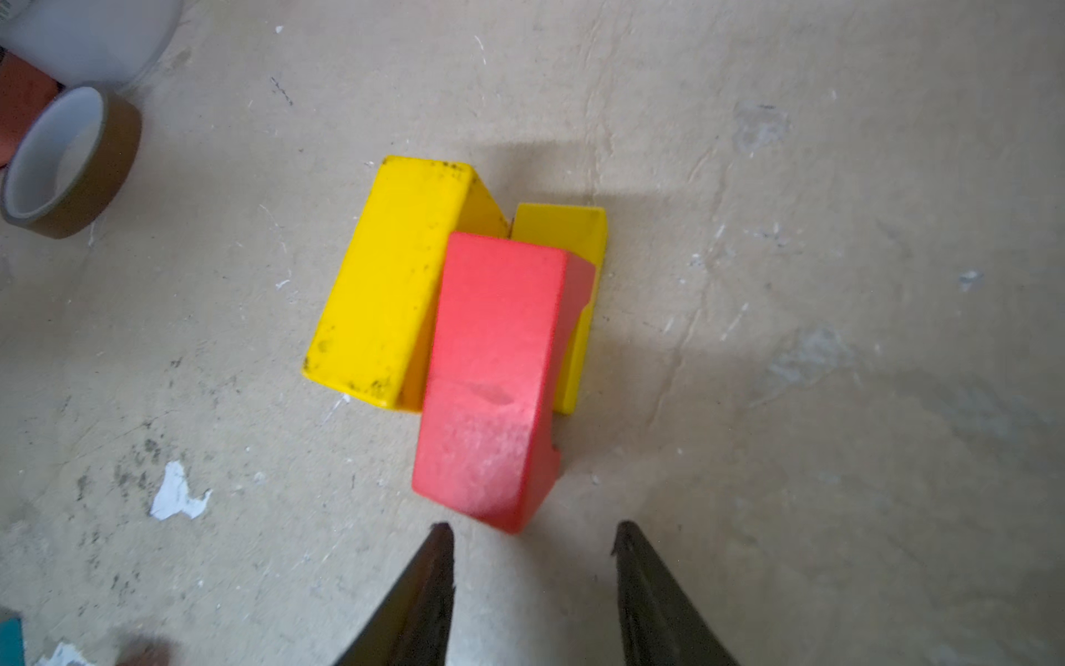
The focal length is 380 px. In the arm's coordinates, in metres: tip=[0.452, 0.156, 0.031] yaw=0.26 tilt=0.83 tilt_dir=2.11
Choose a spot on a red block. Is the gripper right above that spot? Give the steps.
Red block: at (490, 369)
Going straight down, the gripper lands at: (542, 534)
Offset right in the image ≈ 0.000 m
Offset up in the image ≈ 0.036 m
Image right, in the arm's axes = (cos(yaw), sin(yaw)) = (cos(0.26), sin(0.26)) = (0.966, 0.257)
Image up, in the arm's axes = (-sin(yaw), cos(yaw)) = (-0.257, 0.966)
Move = offset right · image right + offset up · image up = 0.000 · (0.966, 0.257) + 0.036 · (-0.257, 0.966) = (-0.009, 0.035) m
Goal = tip + move = (0.452, 0.156) + (-0.009, 0.035) = (0.443, 0.191) m
Distance to move = √((-0.009)² + 0.035²) = 0.036 m
Lined up (within 0.02 m)? 0.036 ≥ 0.02, so no
